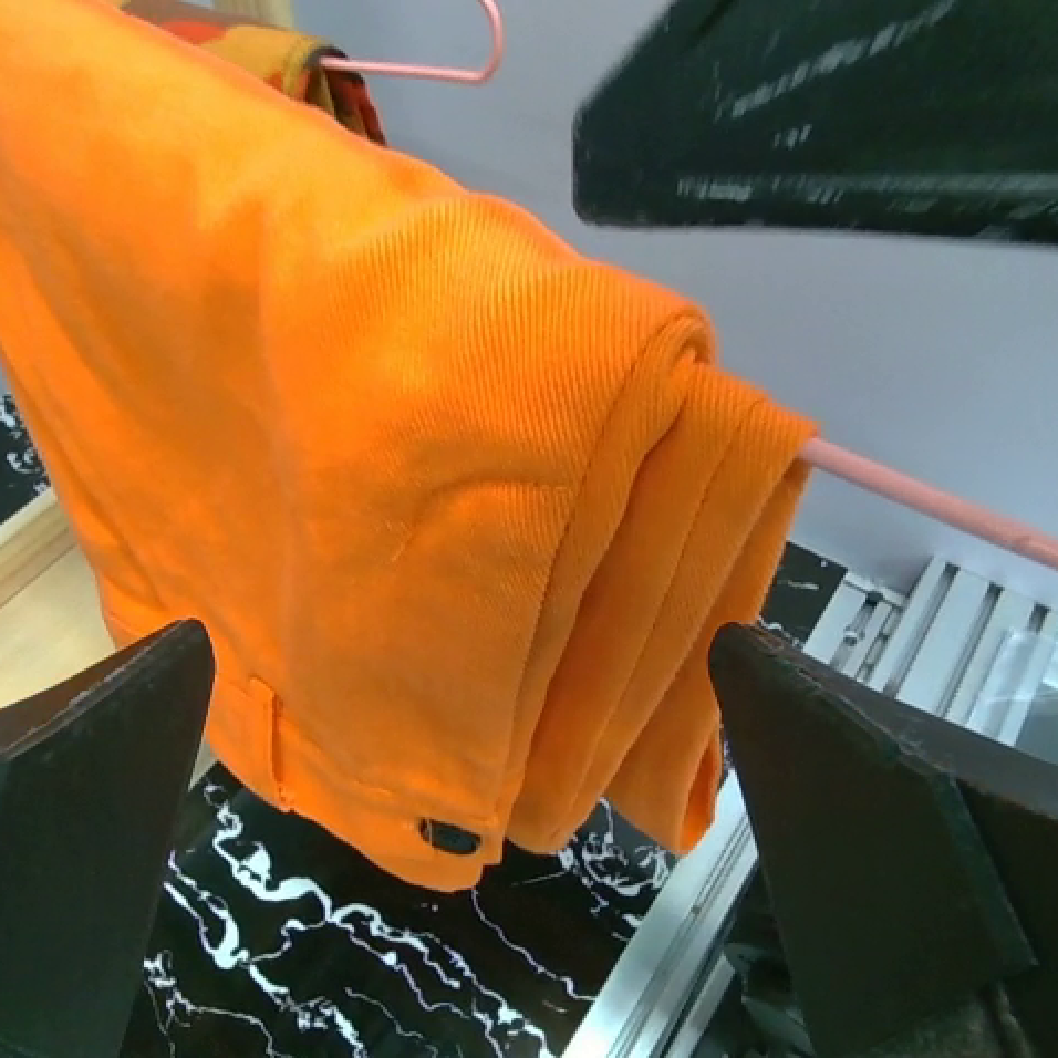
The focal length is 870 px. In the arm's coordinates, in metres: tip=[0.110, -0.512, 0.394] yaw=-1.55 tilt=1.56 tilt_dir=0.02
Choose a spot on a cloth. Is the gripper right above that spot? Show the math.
Cloth: pixel (454, 481)
Spot straight below the gripper: (510, 1050)
Offset right in the picture ≈ -0.002 m
Offset up in the picture ≈ 0.028 m
Picture right, in the arm's axes = (cos(yaw), sin(yaw)) = (cos(-1.55), sin(-1.55)) = (0.021, -1.000)
Picture up, in the arm's axes = (-sin(yaw), cos(yaw)) = (1.000, 0.021)
Move = offset right × picture right + offset up × picture up = -0.002 × (0.021, -1.000) + 0.028 × (1.000, 0.021) = (0.028, 0.003) m
Goal = tip + move = (0.110, -0.512) + (0.028, 0.003) = (0.138, -0.509) m
Distance to move = √(0.028² + 0.003²) = 0.028 m
Lined up (within 0.02 m)? 0.028 ≥ 0.02, so no
